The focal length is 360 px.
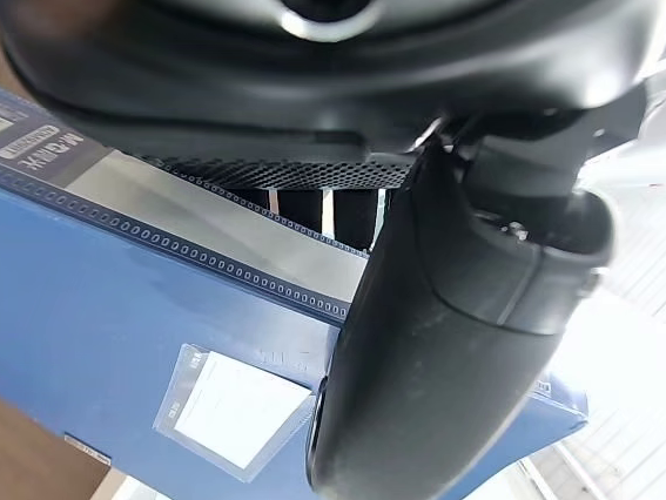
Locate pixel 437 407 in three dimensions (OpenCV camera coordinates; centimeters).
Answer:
(2.1, 3.1, 7.1)

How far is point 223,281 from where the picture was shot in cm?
10.2

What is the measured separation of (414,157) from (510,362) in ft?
0.130

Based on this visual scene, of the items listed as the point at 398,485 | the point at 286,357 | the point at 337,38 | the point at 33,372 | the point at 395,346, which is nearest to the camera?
the point at 337,38

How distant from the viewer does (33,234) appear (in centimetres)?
10.4

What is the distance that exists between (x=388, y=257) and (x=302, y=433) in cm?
11.1

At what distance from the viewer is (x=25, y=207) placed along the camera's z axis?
99 mm

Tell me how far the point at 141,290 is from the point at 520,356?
0.102 metres

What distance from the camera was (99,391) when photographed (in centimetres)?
15.4

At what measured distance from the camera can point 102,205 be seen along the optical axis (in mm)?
105

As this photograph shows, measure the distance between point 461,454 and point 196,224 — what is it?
0.093m

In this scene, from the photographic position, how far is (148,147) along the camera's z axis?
0.061 m

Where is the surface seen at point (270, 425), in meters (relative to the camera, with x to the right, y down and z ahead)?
(-0.025, 0.071, 0.144)

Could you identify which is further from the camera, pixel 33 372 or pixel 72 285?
pixel 33 372

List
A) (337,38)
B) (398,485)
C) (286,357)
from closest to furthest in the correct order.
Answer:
(337,38)
(398,485)
(286,357)

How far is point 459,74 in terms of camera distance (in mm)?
46

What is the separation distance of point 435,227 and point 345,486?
80 millimetres

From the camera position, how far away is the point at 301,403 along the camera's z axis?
13.1 centimetres

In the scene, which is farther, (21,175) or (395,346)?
(21,175)

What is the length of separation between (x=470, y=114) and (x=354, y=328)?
0.047 metres

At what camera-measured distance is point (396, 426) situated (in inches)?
3.04

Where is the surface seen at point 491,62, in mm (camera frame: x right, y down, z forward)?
(20, -24, 45)
